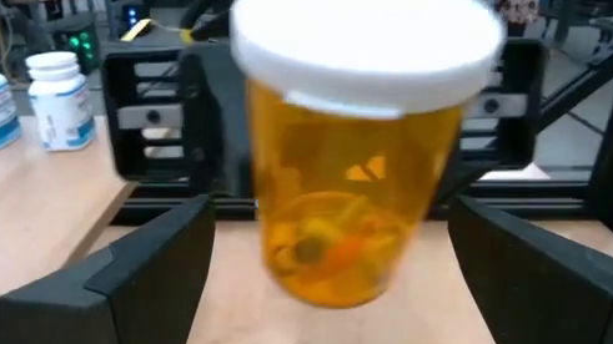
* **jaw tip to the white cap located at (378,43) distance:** 0.06 metres
